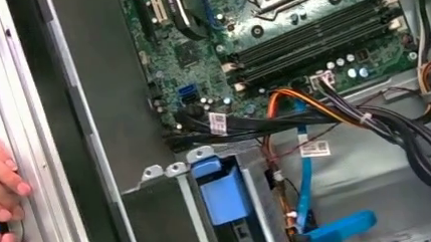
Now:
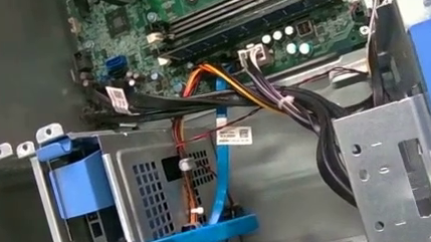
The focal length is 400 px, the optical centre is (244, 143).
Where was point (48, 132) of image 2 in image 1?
[199, 153]
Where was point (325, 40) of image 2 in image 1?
[378, 65]
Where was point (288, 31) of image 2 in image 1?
[350, 58]
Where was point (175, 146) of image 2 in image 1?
[268, 160]
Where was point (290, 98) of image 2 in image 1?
[369, 115]
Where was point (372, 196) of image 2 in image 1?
out of view
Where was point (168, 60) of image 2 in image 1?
[244, 86]
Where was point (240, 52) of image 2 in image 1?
[311, 78]
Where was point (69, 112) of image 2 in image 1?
[154, 137]
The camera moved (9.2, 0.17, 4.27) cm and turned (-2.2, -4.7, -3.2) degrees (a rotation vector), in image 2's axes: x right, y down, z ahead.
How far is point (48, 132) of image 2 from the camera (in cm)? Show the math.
Same point in image 1: (199, 153)
Lens distortion: small
Corrected for the turn = (199, 153) rotated by (2.2, 4.7, 3.2) degrees = (232, 136)
Shift in x = 232 - 48 = 184 px
Pixels from centre = 232 - 244 = -12 px
Depth = (focal length * move right - pixels from centre * move ahead) / shift = (400 * 9.2 - (-12) * 4.27) / 184 = (3680 - (-51.24)) / 184 = 3731.24 / 184 = 20.3 cm
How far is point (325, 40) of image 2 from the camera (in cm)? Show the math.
Same point in image 1: (378, 65)
Lens distortion: small
Corrected for the turn = (378, 65) rotated by (2.2, 4.7, 3.2) degrees = (422, 55)
Shift in x = 422 - 325 = 97 px
Pixels from centre = 422 - 244 = 178 px
Depth = (focal length * move right - pixels from centre * move ahead) / shift = (400 * 9.2 - 178 * 4.27) / 97 = (3680 - 760.06) / 97 = 2919.94 / 97 = 30.1 cm
